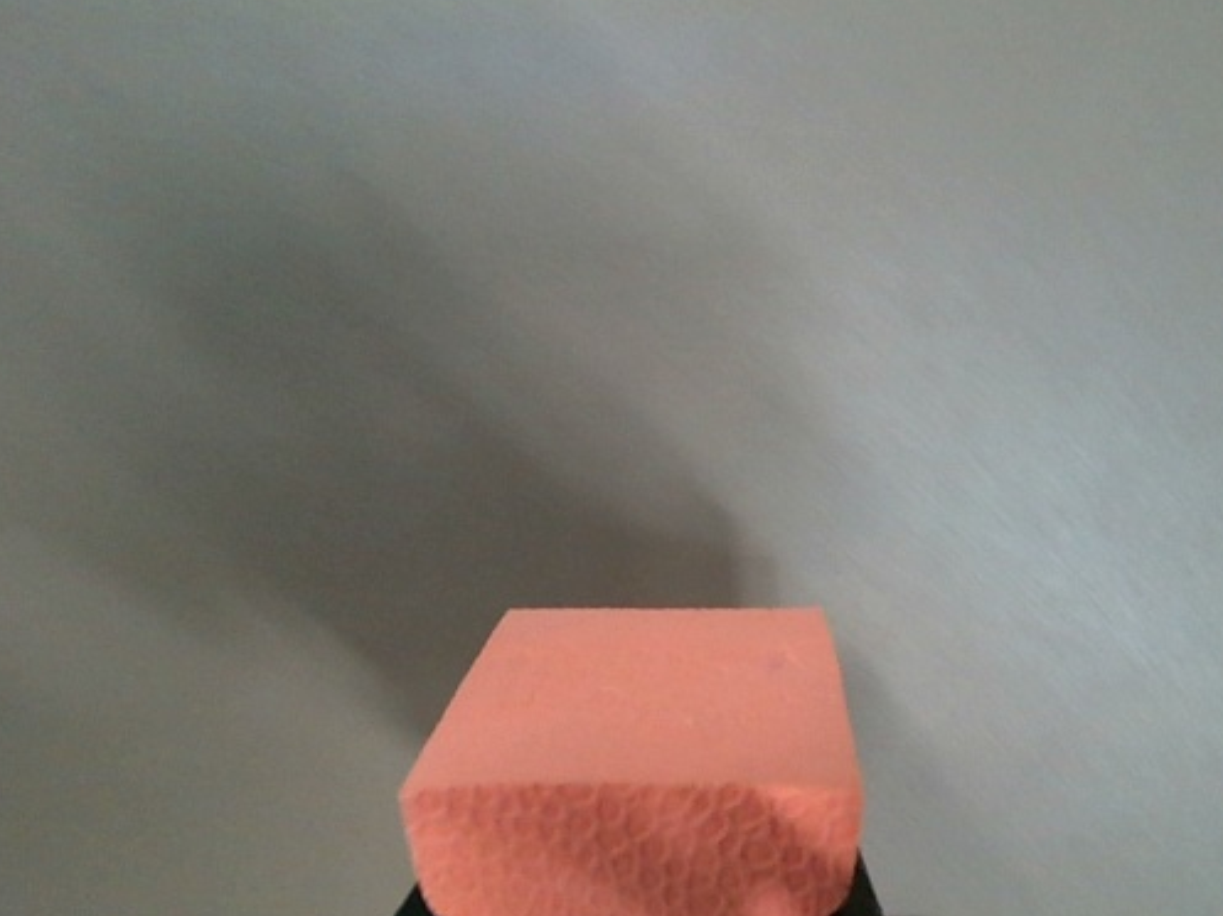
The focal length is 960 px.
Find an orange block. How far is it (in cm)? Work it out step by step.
Position in the image: (636, 784)
Endpoints: (415, 858), (855, 855)
Apparent span = √((855 - 415)² + (858 - 855)²) = 440 px
True span ≈ 5.6 cm
Distance = focal length × true span / apparent span = 960 × 5.6 / 440 = 12.2 cm
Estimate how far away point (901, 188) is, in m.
0.20
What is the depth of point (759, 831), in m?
0.12
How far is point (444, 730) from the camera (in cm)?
13.1
